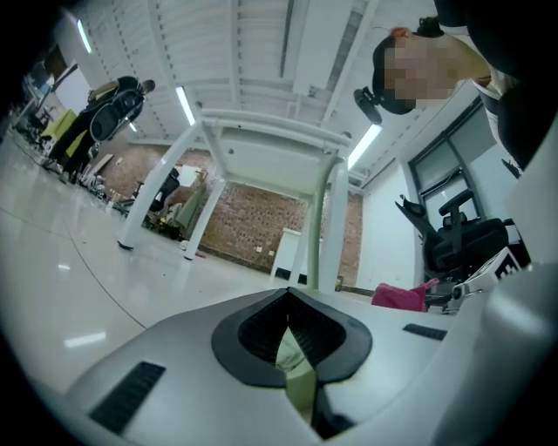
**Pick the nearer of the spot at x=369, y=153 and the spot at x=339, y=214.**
the spot at x=339, y=214

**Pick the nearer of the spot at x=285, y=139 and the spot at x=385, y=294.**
the spot at x=385, y=294

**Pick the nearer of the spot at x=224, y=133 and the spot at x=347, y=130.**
the spot at x=224, y=133

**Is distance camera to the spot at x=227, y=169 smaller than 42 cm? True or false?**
false

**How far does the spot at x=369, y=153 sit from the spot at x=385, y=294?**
approximately 342.2 cm

